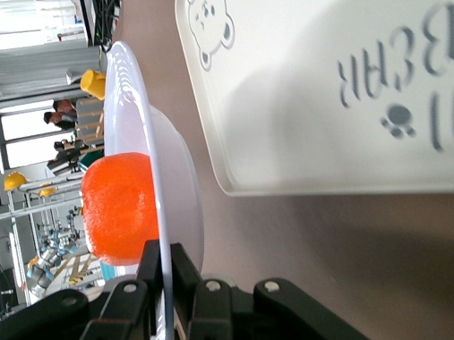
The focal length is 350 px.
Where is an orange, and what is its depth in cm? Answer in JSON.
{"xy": [119, 210], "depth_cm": 18.8}
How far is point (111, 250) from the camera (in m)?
0.186
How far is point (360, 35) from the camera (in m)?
0.206
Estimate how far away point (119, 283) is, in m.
0.120
